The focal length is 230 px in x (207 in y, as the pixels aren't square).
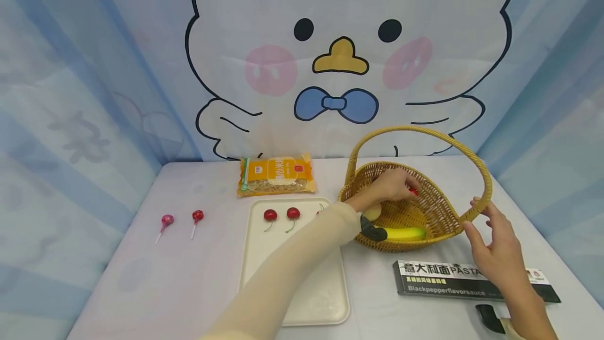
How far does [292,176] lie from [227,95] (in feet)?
0.920

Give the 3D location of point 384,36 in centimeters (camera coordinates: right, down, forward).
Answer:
(16.3, -28.8, 44.0)

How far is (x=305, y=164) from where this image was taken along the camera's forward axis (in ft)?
2.240

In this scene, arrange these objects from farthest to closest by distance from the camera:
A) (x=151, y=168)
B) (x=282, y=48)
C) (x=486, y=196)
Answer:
1. (x=151, y=168)
2. (x=282, y=48)
3. (x=486, y=196)

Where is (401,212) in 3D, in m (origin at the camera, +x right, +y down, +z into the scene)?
(0.259, 0.115, 0.581)

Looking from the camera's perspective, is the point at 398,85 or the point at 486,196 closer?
the point at 486,196

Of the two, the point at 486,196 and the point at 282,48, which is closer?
the point at 486,196

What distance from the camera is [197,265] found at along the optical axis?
1.606ft

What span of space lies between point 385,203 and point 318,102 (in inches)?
13.49

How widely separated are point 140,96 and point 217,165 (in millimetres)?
270

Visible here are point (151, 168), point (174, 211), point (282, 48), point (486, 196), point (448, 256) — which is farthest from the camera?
point (151, 168)

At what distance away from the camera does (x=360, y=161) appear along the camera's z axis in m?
0.743

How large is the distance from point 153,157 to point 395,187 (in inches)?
26.25

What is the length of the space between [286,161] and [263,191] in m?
0.119

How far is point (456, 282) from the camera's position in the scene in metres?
0.444

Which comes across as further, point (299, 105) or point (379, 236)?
point (299, 105)

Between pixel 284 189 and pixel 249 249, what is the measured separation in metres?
0.192

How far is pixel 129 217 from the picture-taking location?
1.869ft

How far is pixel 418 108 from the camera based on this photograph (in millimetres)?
612

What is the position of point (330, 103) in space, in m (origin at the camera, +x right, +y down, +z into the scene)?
(0.079, -0.197, 0.593)

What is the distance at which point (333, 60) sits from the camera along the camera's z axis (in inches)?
20.02

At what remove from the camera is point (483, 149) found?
692 millimetres

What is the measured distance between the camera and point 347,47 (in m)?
0.491
